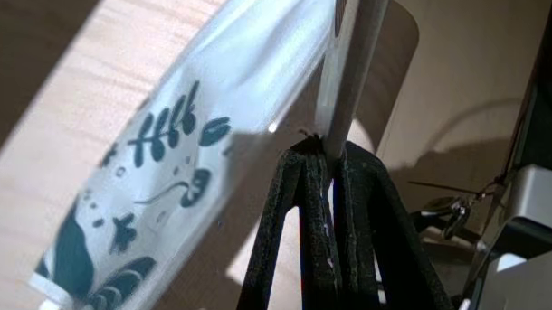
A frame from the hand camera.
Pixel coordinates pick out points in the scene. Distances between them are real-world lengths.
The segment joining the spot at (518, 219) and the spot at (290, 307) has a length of 0.249m.
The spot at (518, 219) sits 0.483m from the camera.
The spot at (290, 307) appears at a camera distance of 0.330m.
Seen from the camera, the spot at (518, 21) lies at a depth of 1.379m.
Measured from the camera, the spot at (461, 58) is 1.311m away.
